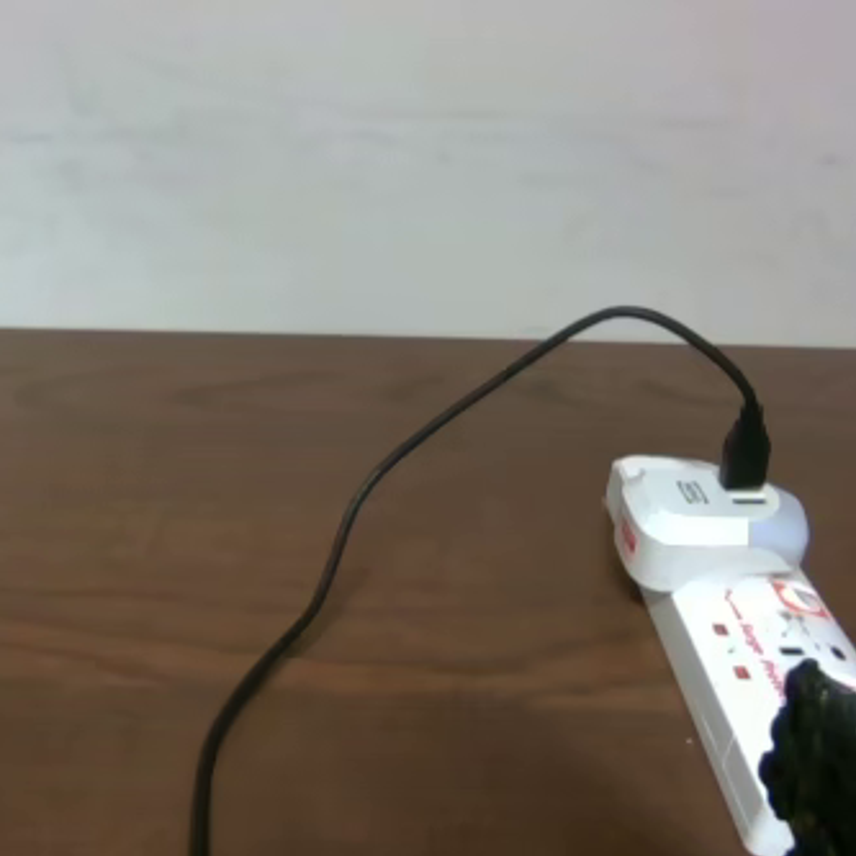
[request] What is the Euclidean distance from the gripper fingertips to the white adapter @ (710, 541)? No need to be exact.
[reply] 27 cm
